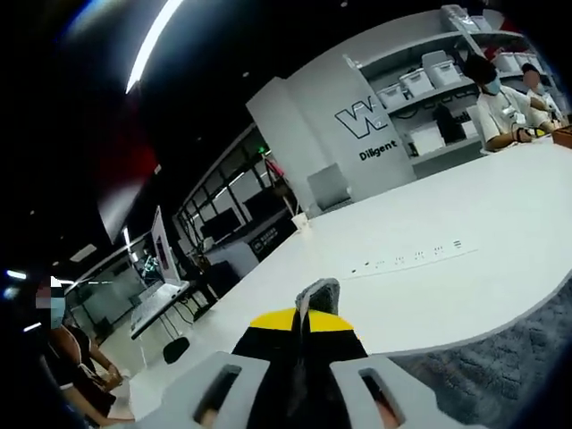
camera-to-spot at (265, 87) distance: 2.25 meters
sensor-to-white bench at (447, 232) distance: 0.30 meters
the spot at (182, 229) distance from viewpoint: 5.11 meters
